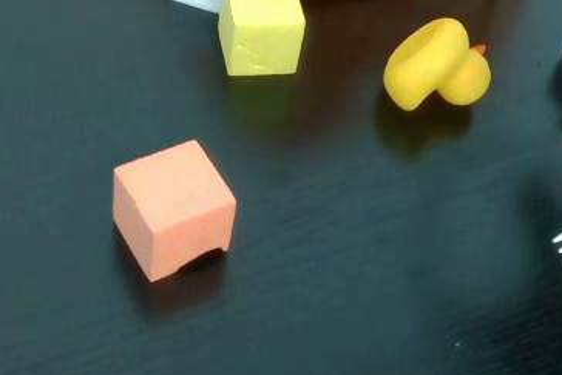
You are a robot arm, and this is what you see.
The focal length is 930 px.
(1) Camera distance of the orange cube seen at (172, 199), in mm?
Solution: 371 millimetres
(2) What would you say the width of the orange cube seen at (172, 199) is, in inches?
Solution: 2.0 inches
